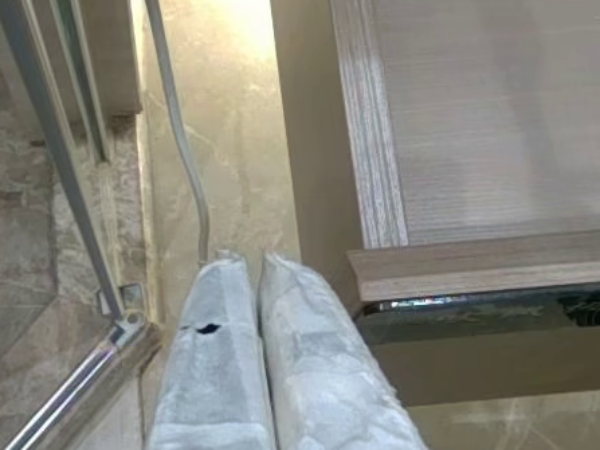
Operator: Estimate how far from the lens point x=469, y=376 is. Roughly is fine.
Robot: 36 cm.
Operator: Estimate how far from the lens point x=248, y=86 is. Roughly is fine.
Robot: 74 cm.
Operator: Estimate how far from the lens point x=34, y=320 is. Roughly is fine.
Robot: 63 cm.
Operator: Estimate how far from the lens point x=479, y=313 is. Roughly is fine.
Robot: 26 cm.
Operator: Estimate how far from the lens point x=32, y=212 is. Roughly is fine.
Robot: 66 cm.
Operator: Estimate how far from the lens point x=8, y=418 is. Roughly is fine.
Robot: 59 cm.
